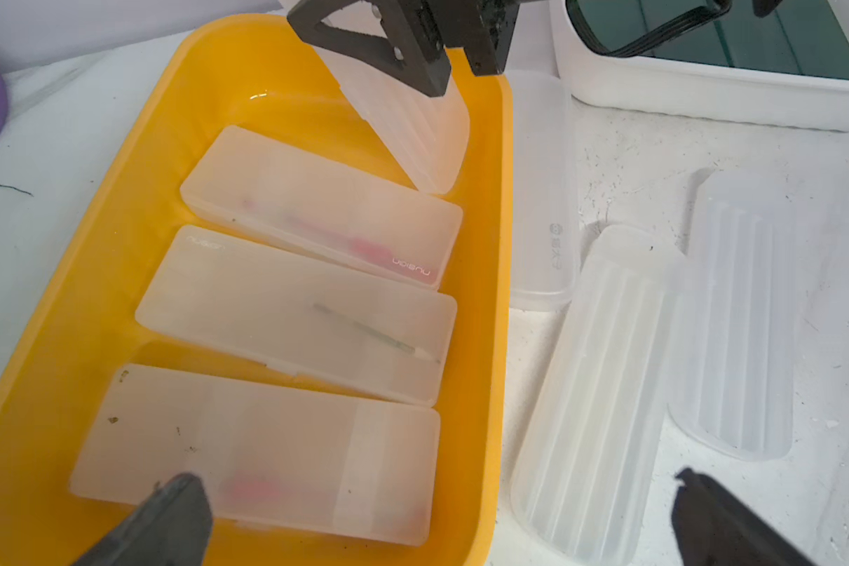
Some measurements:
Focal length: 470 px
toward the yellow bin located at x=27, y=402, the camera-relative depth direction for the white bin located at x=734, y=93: closer
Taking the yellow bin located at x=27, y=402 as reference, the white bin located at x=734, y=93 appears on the right side in the photo.
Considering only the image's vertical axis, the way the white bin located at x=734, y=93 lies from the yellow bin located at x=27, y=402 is up.
